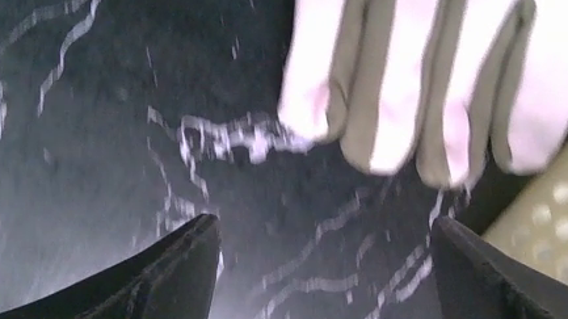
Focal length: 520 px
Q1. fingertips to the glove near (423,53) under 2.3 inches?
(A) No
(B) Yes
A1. (A) No

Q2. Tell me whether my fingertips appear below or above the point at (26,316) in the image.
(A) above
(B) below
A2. (A) above

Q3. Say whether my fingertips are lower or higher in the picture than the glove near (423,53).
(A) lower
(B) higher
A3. (A) lower

